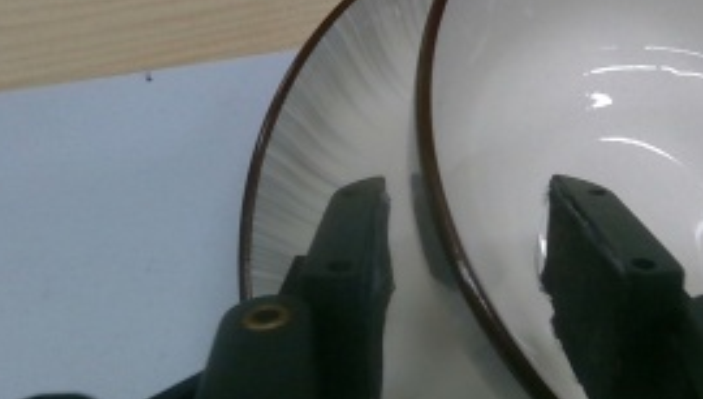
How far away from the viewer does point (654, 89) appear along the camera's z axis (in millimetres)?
140

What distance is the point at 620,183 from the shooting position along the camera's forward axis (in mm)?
142

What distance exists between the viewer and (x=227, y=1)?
19.1 cm

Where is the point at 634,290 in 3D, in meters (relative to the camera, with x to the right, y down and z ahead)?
(0.035, 0.011, 0.066)

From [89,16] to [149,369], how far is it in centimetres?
11.7

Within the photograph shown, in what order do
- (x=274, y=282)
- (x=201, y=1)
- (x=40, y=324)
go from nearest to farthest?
(x=274, y=282) → (x=40, y=324) → (x=201, y=1)

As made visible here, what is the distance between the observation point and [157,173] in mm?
144

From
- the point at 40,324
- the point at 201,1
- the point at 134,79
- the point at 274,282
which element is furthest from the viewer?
the point at 201,1

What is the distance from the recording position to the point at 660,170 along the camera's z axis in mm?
144

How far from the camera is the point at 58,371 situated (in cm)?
12.8

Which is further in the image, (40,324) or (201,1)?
(201,1)

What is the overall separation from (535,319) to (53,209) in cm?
11.2

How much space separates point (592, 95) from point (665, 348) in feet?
0.286

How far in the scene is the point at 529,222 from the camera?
126 millimetres

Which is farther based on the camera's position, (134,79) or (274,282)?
(134,79)

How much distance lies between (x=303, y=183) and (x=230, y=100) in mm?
45

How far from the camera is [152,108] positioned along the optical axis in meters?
0.150

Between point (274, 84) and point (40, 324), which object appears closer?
point (40, 324)

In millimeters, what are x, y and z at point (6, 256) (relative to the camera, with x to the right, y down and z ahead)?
(-77, 13, 136)

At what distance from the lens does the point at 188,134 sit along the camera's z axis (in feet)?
0.486

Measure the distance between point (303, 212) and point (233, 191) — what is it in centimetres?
3.2

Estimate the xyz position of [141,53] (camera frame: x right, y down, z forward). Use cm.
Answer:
(-6.5, -4.6, 18.4)
